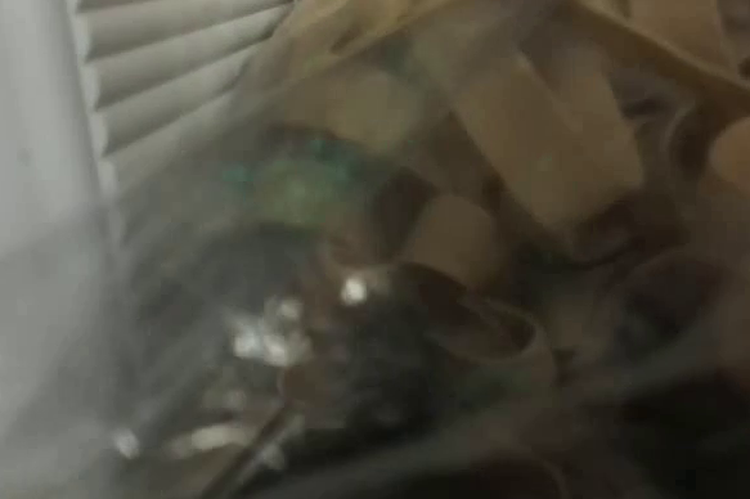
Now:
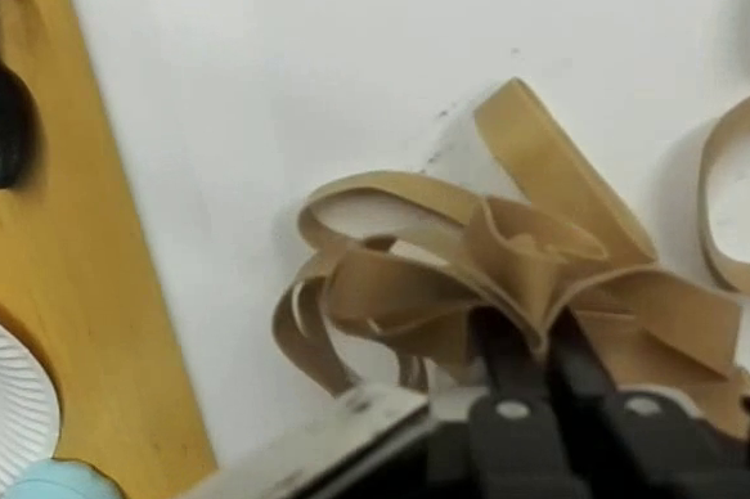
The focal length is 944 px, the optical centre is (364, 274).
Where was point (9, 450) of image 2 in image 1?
out of view
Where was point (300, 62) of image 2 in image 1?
out of view
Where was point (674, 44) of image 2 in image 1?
out of view
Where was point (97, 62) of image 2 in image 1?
out of view
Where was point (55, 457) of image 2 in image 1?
out of view
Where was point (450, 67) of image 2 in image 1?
out of view
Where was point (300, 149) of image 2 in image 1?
out of view
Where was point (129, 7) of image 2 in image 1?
out of view
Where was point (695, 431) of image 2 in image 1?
on the gripper
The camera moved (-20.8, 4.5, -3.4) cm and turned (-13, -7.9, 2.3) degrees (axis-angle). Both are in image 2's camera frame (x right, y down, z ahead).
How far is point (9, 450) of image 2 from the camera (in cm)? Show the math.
Match in image 1: out of view, so can't triangulate
Depth ≈ 54.3 cm
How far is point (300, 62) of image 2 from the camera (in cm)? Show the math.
Match in image 1: out of view, so can't triangulate
Depth ≈ 22.5 cm
